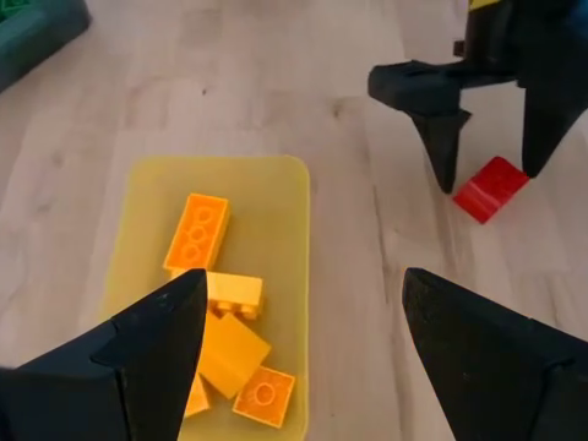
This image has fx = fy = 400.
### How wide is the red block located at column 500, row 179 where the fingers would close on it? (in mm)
Approximately 30 mm.

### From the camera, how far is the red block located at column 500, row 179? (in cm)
30.2 cm from the camera.

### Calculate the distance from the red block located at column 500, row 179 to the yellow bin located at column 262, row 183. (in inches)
Just about 7.2 in.

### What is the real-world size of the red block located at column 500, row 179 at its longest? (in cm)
About 4.8 cm, I think.

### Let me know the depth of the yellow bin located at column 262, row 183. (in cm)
Somewhere near 29.5 cm.

